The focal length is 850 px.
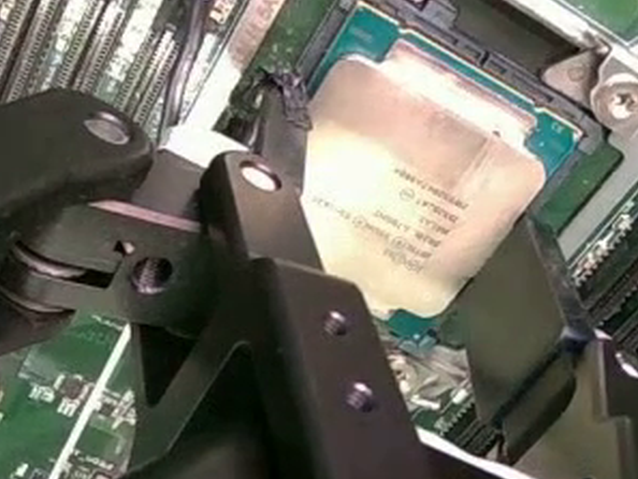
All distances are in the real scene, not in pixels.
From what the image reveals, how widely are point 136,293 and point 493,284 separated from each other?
7.2 centimetres

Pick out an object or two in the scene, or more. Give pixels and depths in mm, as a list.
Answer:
- socket (525,80): 144 mm

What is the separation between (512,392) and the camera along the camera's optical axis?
13.3 cm

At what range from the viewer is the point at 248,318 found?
0.299 feet

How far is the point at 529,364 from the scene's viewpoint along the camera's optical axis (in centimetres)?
13.2

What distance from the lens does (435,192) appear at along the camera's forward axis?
0.153 meters

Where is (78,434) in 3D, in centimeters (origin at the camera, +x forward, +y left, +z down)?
(19.5, 5.5, 4.5)

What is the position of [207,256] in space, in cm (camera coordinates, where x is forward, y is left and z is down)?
(11.0, 1.4, 0.2)

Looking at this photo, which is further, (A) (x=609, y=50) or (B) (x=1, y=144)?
(A) (x=609, y=50)

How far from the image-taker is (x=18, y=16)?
0.463ft

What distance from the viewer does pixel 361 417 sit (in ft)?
0.256

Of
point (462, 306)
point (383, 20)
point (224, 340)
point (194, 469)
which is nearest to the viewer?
point (194, 469)

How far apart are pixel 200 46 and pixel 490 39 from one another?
49 millimetres

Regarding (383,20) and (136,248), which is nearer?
(136,248)

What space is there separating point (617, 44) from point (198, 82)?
0.071 meters

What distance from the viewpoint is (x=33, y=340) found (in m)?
0.104

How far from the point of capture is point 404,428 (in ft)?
0.262

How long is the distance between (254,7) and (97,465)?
116mm
